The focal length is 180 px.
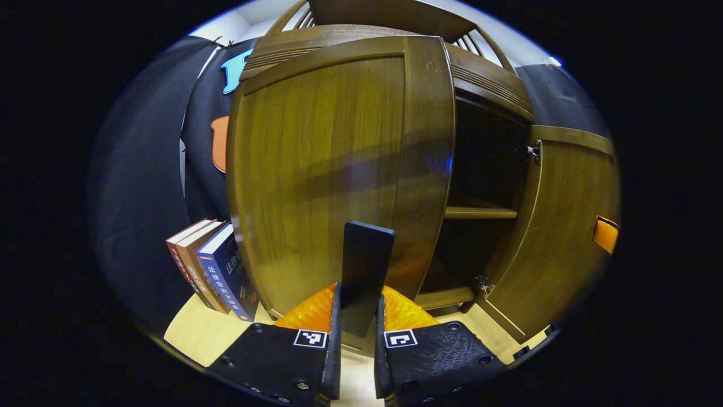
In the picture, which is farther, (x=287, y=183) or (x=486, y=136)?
(x=486, y=136)

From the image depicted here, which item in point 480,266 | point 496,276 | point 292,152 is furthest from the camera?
point 480,266

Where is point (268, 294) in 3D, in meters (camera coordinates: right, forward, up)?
(-0.178, 0.277, -0.195)

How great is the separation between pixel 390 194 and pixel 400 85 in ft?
0.322

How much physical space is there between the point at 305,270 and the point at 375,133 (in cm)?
18.9

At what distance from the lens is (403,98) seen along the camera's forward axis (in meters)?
0.109

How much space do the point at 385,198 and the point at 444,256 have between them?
56.0 cm

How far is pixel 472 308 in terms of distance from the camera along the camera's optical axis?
40.3cm

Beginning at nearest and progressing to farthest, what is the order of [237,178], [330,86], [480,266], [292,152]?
[330,86], [292,152], [237,178], [480,266]

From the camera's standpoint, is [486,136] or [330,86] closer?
[330,86]

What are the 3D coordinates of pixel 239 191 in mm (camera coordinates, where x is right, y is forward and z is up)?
(-160, 202, 21)

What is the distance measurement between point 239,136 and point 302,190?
5.08 inches

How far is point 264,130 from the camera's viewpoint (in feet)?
0.538

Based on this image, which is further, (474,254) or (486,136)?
(474,254)

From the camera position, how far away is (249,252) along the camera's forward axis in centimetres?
23.8

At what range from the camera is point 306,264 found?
199 millimetres

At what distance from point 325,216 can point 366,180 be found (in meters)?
0.057

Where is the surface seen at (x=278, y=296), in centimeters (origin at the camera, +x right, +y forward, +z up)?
(-14.8, 26.3, -18.6)

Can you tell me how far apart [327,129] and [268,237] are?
0.167m

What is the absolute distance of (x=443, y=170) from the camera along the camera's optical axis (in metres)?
0.117

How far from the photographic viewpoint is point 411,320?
0.080 meters

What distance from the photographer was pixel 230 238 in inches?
12.81

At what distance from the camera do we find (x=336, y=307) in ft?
0.324
